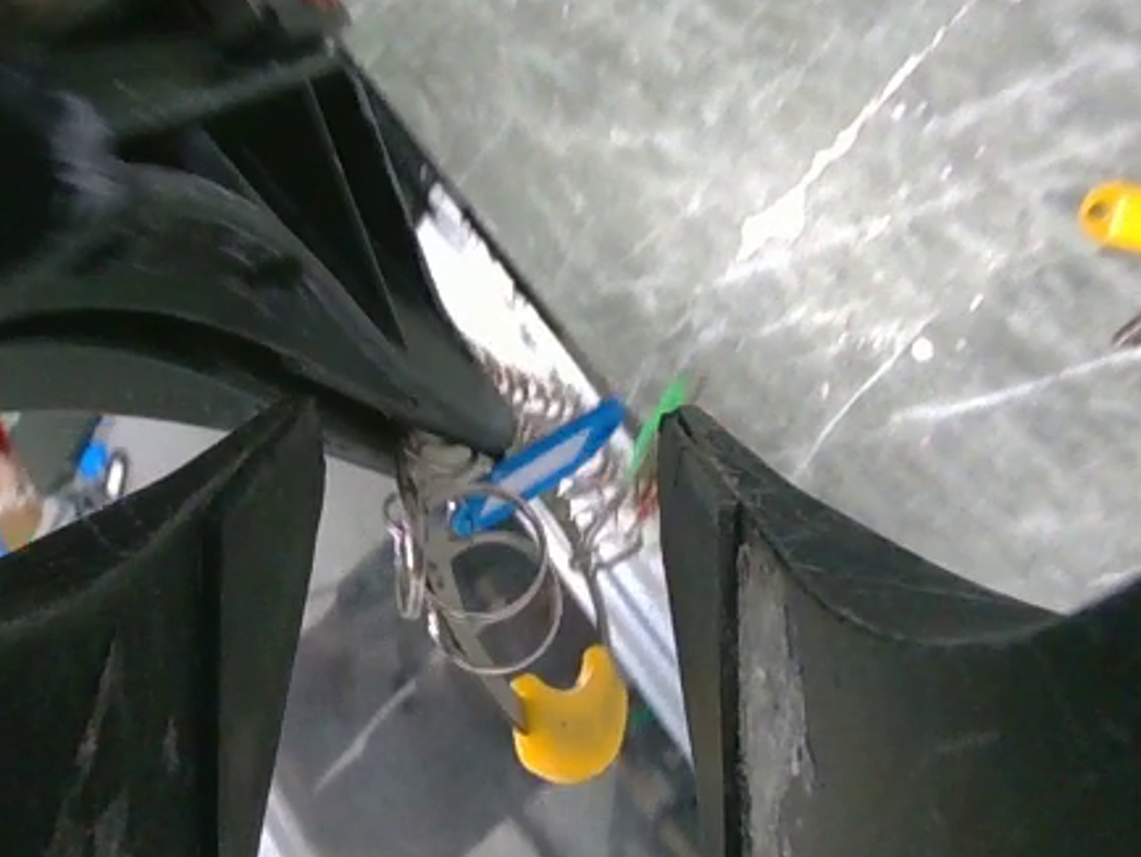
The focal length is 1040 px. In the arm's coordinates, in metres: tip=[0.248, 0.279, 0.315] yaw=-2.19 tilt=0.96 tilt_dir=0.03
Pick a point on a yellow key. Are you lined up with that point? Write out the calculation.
Yellow key: at (1129, 219)
Going straight down, the gripper lands at: (1064, 234)
Error right in the picture ≈ 0.021 m
Error up in the picture ≈ 0.008 m
Picture right, in the arm's axes = (cos(yaw), sin(yaw)) = (cos(-2.19), sin(-2.19)) = (-0.580, -0.814)
Picture up, in the arm's axes = (-sin(yaw), cos(yaw)) = (0.814, -0.580)
Move = error right × picture right + error up × picture up = 0.021 × (-0.580, -0.814) + 0.008 × (0.814, -0.580) = (-0.006, -0.022) m
New position = tip + move = (0.248, 0.279) + (-0.006, -0.022) = (0.242, 0.257) m
Length of the move = √((-0.006)² + (-0.022)²) = 0.023 m
Lined up (within 0.02 m)? 0.023 ≥ 0.02, so no
